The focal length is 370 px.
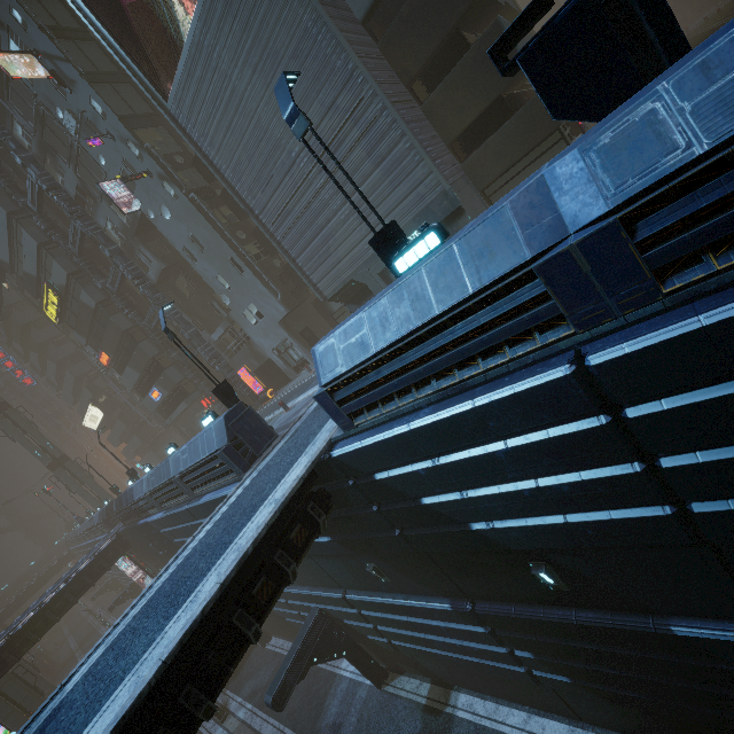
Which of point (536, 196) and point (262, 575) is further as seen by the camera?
point (262, 575)

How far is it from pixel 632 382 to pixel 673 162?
247cm

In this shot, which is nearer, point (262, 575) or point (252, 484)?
point (262, 575)

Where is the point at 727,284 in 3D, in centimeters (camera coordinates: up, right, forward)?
(90, 395, 402)

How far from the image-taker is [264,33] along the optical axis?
575 inches

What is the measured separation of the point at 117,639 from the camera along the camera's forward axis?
8047 mm

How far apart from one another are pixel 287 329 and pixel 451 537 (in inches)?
813

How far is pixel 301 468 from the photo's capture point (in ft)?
29.4

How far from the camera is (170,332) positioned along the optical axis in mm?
14828

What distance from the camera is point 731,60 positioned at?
3469 mm

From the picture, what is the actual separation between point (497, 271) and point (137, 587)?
2258 inches

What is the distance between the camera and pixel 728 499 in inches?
198

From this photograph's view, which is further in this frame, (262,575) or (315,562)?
(315,562)

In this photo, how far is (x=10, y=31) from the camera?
22391mm

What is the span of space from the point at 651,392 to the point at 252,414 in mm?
12338

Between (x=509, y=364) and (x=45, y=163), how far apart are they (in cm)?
3806

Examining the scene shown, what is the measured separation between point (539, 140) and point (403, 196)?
5884 mm

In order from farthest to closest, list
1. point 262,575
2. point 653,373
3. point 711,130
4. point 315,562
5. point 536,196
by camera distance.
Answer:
1. point 315,562
2. point 262,575
3. point 536,196
4. point 653,373
5. point 711,130

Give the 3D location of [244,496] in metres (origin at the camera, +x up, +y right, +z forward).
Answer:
(-3.68, -3.48, 10.47)

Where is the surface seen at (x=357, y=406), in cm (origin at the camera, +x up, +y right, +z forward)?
(-87, -21, 805)

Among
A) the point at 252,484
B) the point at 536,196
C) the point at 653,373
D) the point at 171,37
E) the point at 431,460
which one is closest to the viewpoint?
the point at 653,373

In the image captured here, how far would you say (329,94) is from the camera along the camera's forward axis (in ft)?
48.4

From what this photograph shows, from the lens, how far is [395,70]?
15852 mm
